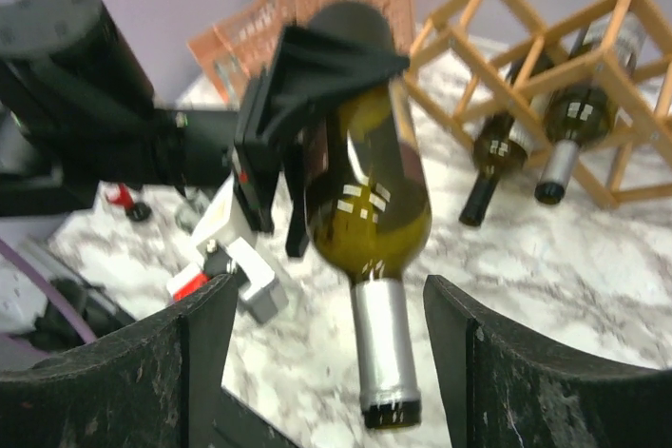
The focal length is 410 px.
In the picture, is the wine bottle at pixel (368, 204) further left or further right than the wooden lattice wine rack at pixel (656, 127)?
Options: left | right
-> left
Regarding the picture, is the wine bottle at pixel (368, 204) down or up from the wooden lattice wine rack at pixel (656, 127)?
Options: up | down
-> down
Would the gripper's fingertips be past the wooden lattice wine rack at pixel (656, 127) after a 5 inches push forward?
Options: Yes | No
-> No
